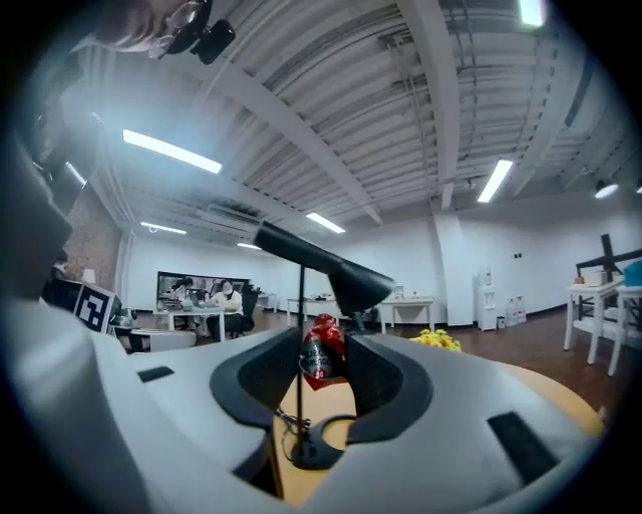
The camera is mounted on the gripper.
Of pixel x=214, y=308 and pixel x=438, y=226, the one farther from the camera is pixel x=438, y=226.
Ranking pixel x=371, y=209 and pixel x=196, y=313 by depth, the farther comes out as pixel x=371, y=209.
Between pixel x=279, y=321 and pixel x=273, y=211, the lens is nearest to pixel x=273, y=211.
